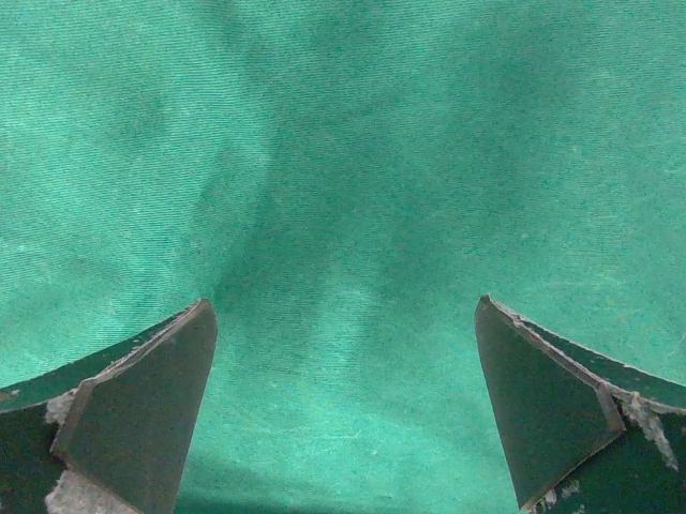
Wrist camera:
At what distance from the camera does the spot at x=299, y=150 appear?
15.0 cm

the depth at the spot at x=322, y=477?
19.8 cm

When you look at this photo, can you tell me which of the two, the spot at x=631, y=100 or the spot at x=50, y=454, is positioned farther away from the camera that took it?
the spot at x=631, y=100

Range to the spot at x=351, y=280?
16.8 cm

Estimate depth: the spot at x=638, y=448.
6.6 cm

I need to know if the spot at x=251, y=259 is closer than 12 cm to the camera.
nope

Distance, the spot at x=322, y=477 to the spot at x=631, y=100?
18.9 cm

